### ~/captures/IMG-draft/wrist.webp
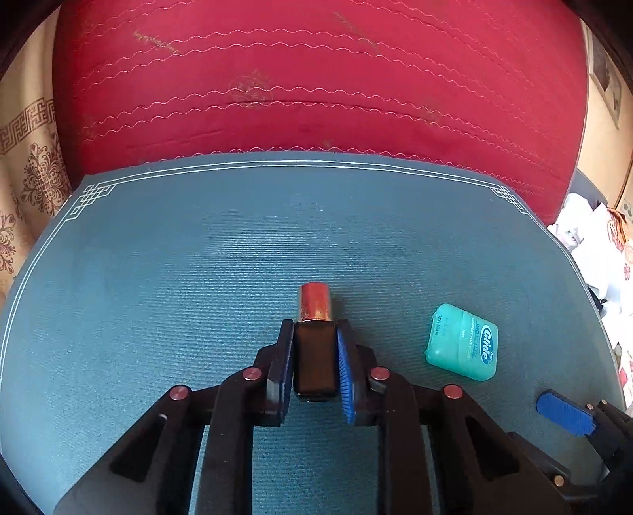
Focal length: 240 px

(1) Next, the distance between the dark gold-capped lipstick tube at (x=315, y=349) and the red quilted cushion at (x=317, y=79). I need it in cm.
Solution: 36.6 cm.
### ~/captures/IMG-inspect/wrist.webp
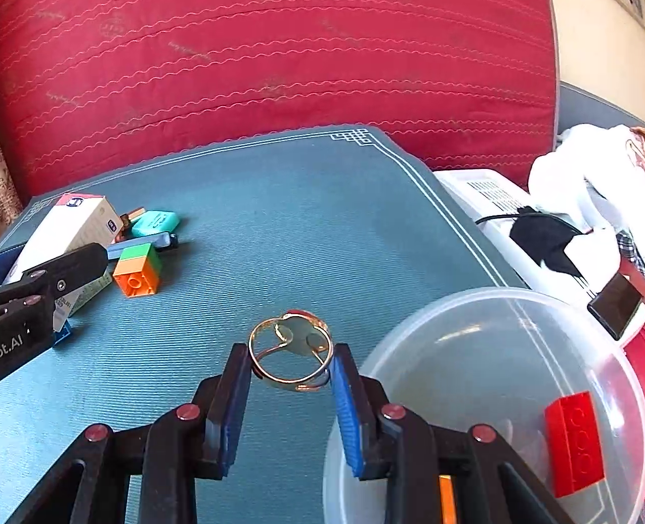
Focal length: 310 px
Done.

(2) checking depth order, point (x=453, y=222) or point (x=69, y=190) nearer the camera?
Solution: Point (x=453, y=222).
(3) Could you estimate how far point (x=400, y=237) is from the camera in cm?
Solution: 29.9 cm.
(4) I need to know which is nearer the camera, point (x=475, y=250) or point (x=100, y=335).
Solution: Point (x=100, y=335).
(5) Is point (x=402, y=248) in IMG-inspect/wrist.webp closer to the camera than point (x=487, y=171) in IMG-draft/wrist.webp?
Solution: Yes.
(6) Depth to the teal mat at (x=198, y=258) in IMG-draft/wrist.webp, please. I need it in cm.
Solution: 16.4 cm.
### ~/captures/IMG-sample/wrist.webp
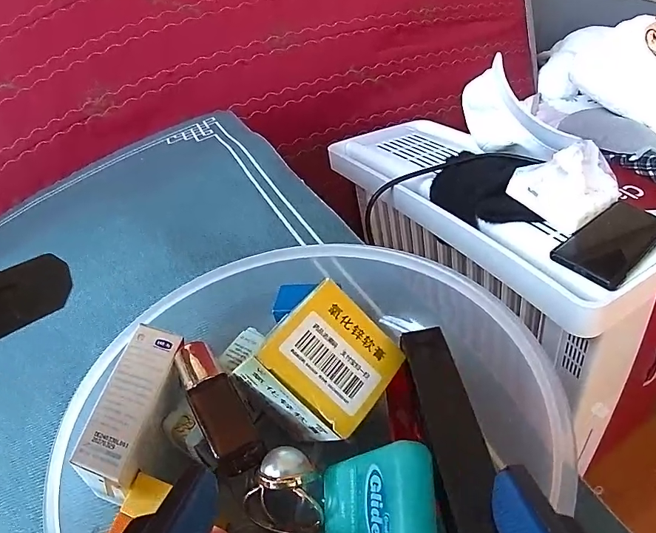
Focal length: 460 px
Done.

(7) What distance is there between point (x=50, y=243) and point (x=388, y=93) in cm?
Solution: 66.4 cm.
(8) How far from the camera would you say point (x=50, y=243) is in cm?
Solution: 42.9 cm.
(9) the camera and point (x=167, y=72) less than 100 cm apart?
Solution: Yes.
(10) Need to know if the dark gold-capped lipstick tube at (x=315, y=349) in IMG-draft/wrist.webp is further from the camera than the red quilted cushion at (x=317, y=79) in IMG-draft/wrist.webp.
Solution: No.
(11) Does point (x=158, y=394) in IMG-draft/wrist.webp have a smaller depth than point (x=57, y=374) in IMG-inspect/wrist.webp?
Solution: Yes.
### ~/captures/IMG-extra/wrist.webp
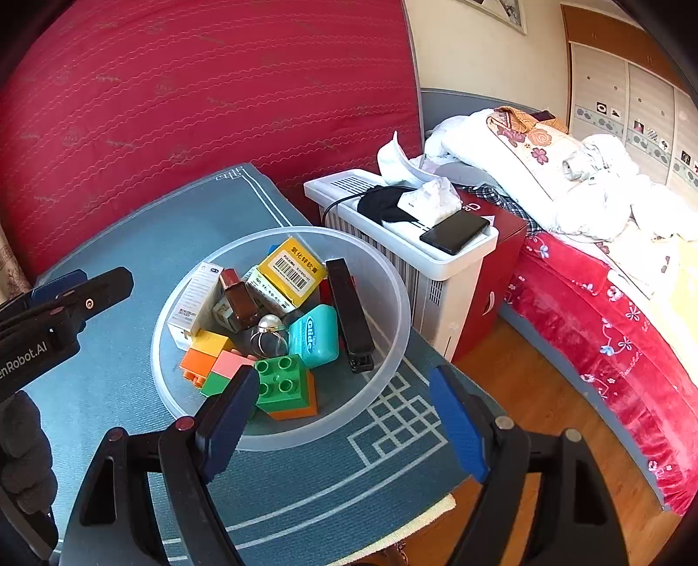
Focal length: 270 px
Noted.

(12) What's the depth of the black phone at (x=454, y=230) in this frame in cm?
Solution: 47.2 cm.
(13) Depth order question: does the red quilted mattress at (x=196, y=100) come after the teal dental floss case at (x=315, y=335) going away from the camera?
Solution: Yes.
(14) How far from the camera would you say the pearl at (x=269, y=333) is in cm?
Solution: 20.2 cm.
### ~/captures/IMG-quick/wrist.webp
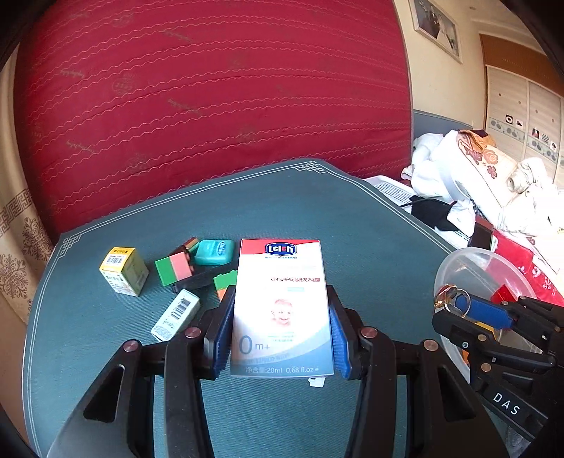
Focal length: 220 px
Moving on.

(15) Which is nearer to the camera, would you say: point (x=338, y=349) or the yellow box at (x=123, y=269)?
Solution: Point (x=338, y=349).
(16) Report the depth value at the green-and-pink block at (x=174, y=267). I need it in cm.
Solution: 23.4 cm.
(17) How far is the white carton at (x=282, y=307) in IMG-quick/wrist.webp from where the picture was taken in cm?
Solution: 9.6 cm.
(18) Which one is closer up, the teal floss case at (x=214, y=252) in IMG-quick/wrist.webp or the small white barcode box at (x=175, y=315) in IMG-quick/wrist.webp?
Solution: The small white barcode box.
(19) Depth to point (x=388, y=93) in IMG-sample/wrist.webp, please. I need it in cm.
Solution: 84.9 cm.
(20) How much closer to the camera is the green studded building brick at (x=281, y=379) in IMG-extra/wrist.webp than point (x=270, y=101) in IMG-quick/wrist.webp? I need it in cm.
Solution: 39.1 cm.
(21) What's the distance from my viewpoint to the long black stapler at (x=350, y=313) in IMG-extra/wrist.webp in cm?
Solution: 18.1 cm.
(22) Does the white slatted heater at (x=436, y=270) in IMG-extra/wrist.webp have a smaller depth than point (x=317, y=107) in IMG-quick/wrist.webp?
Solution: Yes.
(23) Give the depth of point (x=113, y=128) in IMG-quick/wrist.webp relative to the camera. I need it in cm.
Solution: 38.2 cm.
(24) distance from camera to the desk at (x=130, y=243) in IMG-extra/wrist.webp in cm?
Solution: 40.1 cm.
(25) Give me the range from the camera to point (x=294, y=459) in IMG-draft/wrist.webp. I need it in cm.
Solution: 8.7 cm.
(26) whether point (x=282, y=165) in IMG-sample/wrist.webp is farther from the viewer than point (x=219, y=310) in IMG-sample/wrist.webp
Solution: Yes.
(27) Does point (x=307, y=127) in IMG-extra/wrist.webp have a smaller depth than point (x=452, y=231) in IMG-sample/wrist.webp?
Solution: No.
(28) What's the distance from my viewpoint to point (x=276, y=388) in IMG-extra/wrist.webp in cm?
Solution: 15.6 cm.
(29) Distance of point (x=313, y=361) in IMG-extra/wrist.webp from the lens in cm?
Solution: 17.7 cm.
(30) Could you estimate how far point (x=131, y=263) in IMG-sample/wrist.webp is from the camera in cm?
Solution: 35.2 cm.
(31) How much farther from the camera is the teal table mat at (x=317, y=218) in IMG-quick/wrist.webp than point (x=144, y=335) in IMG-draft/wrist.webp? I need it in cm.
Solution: 24.1 cm.
